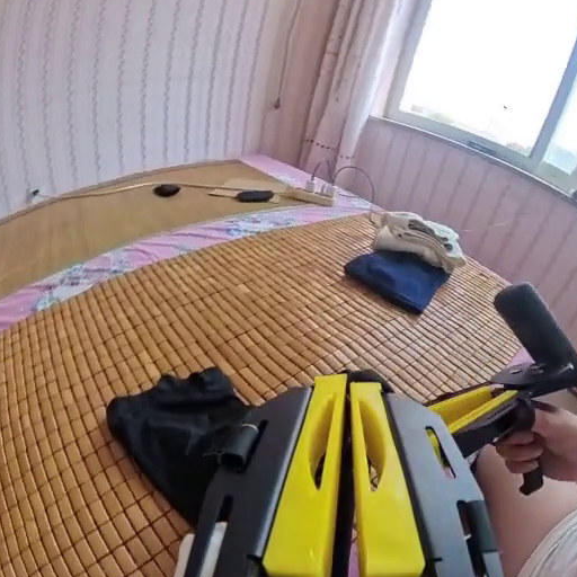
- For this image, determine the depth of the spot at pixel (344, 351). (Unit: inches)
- It's 26.3in away.
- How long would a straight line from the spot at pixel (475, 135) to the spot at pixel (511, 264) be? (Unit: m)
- They're about 0.814m apart.
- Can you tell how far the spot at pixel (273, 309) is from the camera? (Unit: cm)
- 77.8cm or so.
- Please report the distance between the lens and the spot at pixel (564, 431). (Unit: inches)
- I'd estimate 7.6in.
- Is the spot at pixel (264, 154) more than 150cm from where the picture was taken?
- Yes.
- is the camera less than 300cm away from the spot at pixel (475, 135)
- Yes.
